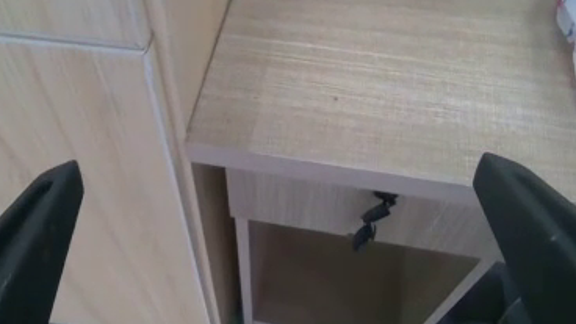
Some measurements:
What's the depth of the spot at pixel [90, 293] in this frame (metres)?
0.765
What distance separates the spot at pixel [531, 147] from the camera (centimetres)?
44.4
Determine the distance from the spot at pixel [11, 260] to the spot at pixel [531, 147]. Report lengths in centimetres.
43.4
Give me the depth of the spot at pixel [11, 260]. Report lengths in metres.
0.088
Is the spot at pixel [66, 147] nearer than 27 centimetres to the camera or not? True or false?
False
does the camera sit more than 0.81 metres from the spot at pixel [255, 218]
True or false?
False
